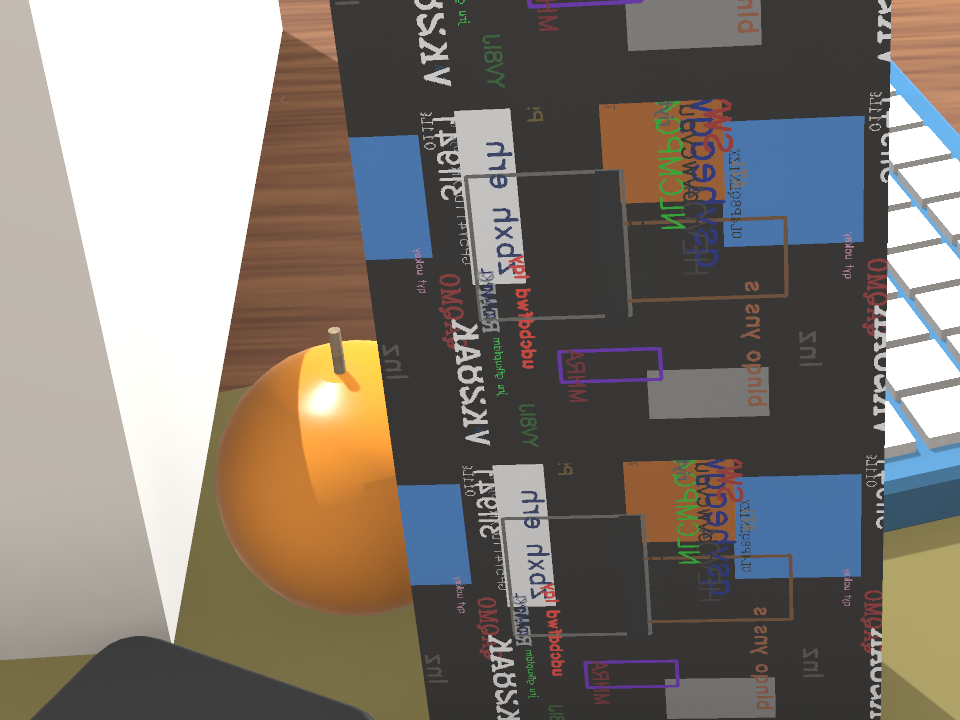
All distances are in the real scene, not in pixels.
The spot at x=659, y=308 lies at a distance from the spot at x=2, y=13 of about 12.7 cm.
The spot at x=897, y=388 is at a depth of 50.1 cm.
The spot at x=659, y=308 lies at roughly 36.8 cm from the camera.
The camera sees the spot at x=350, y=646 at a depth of 47.2 cm.
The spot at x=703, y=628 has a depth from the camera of 40.7 cm.
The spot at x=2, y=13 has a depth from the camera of 39.3 cm.
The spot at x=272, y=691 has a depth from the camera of 45.0 cm.
